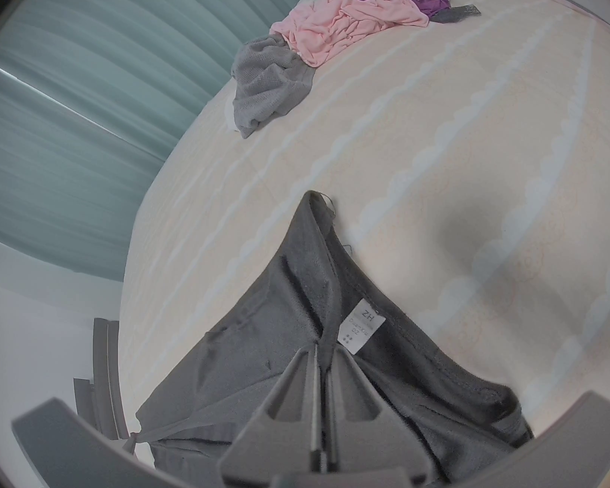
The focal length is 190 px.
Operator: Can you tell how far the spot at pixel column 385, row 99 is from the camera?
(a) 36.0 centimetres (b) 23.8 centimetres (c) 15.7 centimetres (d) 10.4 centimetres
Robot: c
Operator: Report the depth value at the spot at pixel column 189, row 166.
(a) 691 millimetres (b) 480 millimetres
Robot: b
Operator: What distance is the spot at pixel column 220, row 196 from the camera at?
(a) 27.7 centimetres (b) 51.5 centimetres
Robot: a
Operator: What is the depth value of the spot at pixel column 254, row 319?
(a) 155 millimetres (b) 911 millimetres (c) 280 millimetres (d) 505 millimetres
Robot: a
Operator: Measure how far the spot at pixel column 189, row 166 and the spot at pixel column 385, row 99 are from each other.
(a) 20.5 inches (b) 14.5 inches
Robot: a
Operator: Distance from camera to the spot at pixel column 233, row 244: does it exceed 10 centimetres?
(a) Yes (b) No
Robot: a
